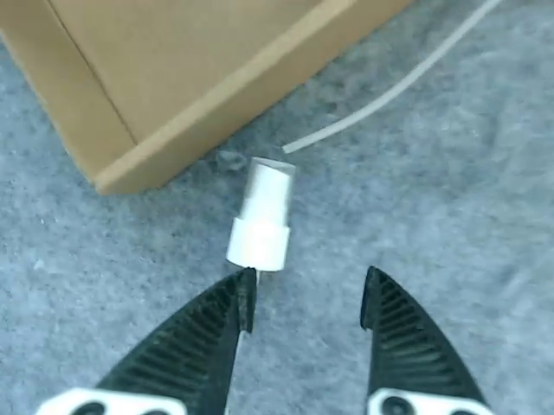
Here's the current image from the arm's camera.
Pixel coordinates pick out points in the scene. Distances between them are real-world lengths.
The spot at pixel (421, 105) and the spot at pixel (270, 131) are 5.8 centimeters apart.
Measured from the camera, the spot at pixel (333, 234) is 15.6 centimeters away.
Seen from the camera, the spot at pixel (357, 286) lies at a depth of 15.6 centimeters.
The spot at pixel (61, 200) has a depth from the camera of 18.6 centimeters.
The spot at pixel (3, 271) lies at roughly 19.8 centimeters from the camera.
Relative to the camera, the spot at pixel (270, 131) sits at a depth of 15.9 centimeters.
